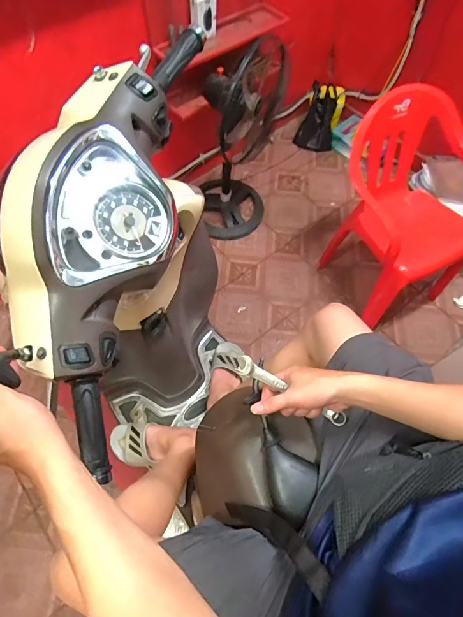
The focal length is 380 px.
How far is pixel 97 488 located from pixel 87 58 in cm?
154.0

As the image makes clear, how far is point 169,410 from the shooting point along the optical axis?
1.093m

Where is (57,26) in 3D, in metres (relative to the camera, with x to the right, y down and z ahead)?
(-0.589, -0.956, 1.284)

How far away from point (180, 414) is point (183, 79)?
50.07 inches

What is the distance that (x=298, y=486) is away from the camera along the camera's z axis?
1.765 feet

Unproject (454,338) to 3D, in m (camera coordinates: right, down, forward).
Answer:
(1.000, 0.136, 1.699)

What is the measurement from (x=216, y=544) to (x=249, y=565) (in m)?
0.051

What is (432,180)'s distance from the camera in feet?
5.784

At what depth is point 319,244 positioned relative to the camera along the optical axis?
1.921 meters

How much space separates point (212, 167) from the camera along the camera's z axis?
1883 millimetres

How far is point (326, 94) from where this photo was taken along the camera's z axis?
2.251 m

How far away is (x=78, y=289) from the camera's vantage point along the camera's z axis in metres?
0.446

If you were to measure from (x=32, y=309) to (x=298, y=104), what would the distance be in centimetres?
230.0

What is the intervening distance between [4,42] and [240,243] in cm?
116.2

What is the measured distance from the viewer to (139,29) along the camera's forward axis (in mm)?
1431

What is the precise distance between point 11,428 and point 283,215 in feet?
6.010

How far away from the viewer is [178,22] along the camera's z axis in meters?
1.536

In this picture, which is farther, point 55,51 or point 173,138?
point 173,138

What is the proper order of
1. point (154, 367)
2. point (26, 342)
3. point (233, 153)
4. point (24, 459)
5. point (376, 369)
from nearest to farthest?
point (24, 459), point (26, 342), point (376, 369), point (154, 367), point (233, 153)

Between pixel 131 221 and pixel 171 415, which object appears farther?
pixel 171 415

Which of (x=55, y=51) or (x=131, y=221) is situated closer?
(x=131, y=221)

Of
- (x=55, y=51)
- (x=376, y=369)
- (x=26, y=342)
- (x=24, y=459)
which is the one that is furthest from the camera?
(x=55, y=51)

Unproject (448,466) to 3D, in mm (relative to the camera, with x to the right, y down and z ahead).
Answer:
(206, 151, 360)
